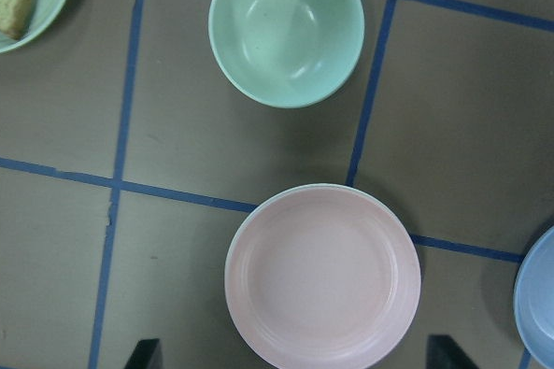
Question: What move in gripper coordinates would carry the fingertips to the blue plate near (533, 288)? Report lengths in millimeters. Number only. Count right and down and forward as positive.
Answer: 295, 83, 312

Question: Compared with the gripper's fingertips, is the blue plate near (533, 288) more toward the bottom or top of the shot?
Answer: top

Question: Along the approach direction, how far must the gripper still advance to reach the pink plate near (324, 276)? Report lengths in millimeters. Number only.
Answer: 312

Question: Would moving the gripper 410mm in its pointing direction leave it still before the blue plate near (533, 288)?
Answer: no

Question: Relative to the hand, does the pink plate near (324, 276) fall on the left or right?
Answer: right

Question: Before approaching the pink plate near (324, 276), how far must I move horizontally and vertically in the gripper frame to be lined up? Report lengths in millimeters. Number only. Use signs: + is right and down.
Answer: 61, 70

